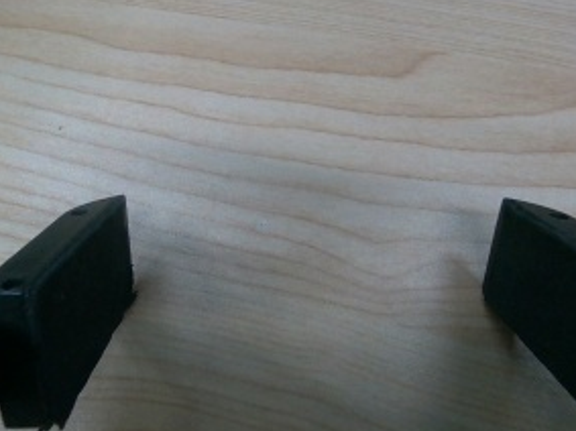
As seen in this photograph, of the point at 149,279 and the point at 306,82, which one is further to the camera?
the point at 306,82

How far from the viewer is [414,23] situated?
14.2 centimetres

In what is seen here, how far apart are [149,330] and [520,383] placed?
0.261ft

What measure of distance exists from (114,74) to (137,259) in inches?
2.37

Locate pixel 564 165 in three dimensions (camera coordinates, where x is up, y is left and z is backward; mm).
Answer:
(13, -73, -120)

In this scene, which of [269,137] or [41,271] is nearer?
[41,271]

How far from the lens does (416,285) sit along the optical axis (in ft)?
0.340

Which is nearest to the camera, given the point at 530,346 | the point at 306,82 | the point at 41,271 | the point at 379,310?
the point at 41,271

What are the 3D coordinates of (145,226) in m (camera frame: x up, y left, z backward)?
(-0.003, 0.035, -0.107)

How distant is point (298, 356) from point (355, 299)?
1.8 cm

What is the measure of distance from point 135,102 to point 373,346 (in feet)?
0.298

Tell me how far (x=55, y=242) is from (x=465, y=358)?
84 millimetres

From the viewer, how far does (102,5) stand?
0.141 metres

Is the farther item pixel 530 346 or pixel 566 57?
pixel 566 57

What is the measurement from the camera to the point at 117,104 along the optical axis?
0.404ft

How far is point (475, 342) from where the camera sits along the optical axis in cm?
9.9

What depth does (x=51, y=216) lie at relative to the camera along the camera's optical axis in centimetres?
10.7

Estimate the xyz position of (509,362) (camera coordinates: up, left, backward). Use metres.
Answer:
(-0.031, -0.047, -0.097)

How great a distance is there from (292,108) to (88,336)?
3.17 inches

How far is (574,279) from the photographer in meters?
0.071

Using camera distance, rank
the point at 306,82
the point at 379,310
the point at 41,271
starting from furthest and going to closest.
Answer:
1. the point at 306,82
2. the point at 379,310
3. the point at 41,271

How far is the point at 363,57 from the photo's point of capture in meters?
0.134

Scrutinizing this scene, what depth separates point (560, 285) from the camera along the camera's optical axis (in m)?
0.073
